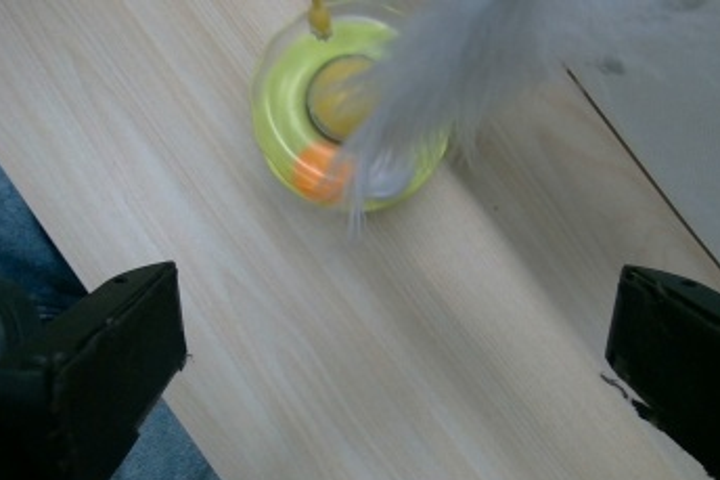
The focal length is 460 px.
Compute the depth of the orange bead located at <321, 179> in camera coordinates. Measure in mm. approximately 188 millimeters
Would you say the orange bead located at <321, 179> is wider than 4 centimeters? nope
